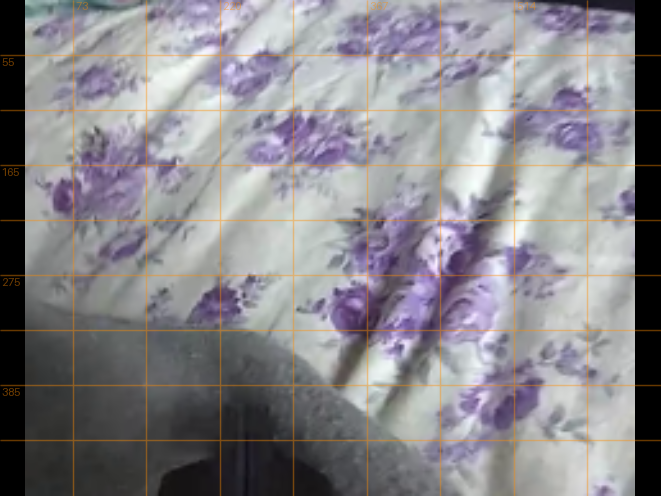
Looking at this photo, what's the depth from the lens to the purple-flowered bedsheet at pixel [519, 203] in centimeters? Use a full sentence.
The distance between the lens and the purple-flowered bedsheet at pixel [519, 203] is 18.4 centimetres.
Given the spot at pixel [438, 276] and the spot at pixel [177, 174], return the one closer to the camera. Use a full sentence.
Looking at the spot at pixel [438, 276] and the spot at pixel [177, 174], the camera sits closer to the spot at pixel [438, 276].
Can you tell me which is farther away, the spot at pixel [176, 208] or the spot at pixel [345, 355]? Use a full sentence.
For the spot at pixel [176, 208] versus the spot at pixel [345, 355], the deeper object is the spot at pixel [176, 208].
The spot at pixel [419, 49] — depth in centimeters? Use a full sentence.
The distance between the lens and the spot at pixel [419, 49] is 27.5 centimetres.
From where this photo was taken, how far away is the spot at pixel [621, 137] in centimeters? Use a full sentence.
The depth at the spot at pixel [621, 137] is 19.8 centimetres.
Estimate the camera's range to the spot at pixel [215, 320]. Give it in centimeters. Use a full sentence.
The spot at pixel [215, 320] has a depth from the camera of 18.3 centimetres.
